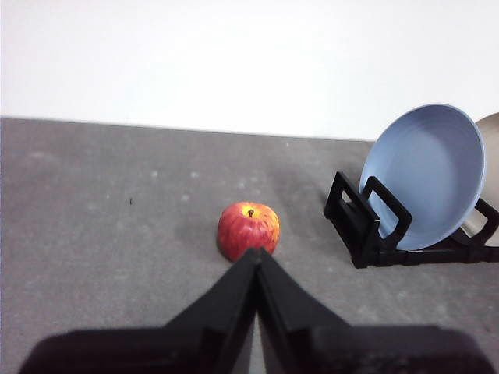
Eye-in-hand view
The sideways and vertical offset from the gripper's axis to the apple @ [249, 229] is 0.007 m left and 0.113 m down.
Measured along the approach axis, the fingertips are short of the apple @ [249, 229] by 0.252 m.
